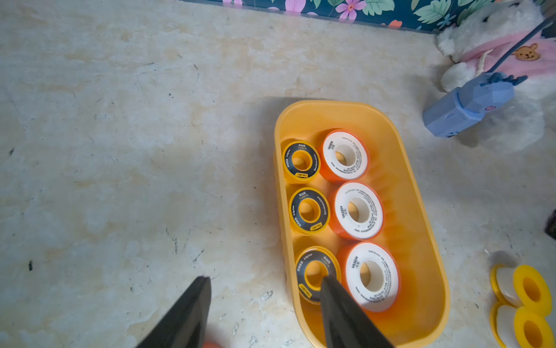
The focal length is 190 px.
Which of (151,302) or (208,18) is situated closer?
(151,302)

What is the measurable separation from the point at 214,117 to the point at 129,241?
17.7 cm

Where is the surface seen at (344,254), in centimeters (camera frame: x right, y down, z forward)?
(8.7, 8.8, 22.8)

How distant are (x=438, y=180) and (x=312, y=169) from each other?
23.0cm

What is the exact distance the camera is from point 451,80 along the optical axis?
371 mm

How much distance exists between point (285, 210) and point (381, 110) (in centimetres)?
27.5

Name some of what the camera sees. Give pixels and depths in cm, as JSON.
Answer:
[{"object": "storage box", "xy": [417, 241], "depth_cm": 21.4}]

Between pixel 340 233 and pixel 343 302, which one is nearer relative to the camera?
pixel 343 302

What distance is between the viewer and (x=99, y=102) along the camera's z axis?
258 millimetres

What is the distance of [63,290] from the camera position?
0.626ft

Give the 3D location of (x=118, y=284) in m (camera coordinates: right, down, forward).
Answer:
(-0.157, 0.106, 0.200)

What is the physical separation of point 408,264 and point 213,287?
0.731 feet

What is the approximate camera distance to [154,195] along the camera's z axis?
0.233 metres

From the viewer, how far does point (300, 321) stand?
160mm

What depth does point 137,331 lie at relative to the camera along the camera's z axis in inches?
7.52

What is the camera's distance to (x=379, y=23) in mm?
451

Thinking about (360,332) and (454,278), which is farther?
(454,278)

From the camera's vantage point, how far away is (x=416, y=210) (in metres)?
0.217
